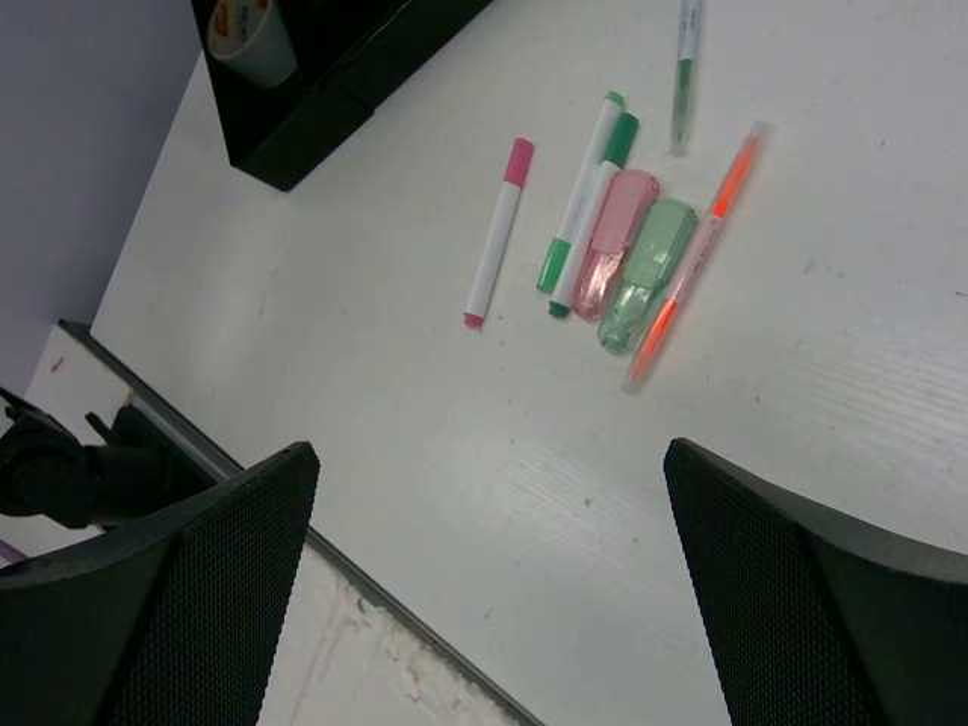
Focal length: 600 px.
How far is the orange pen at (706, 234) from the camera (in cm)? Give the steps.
Actual span ≈ 15.1 cm
Opposite edges: (629, 386), (763, 124)
Span in pixels = √((763 − 629)² + (386 − 124)²) = 294 px
Depth = focal length × actual span / span in pixels = 600 × 15.1 / 294 = 30.8 cm
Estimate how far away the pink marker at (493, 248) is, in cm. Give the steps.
Actual span ≈ 12.2 cm
Opposite edges: (471, 327), (525, 140)
Span in pixels = √((525 − 471)² + (327 − 140)²) = 195 px
Depth = focal length × actual span / span in pixels = 600 × 12.2 / 195 = 37.5 cm
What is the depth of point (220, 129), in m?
0.569
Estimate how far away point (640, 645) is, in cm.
29.0
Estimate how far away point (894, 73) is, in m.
0.277
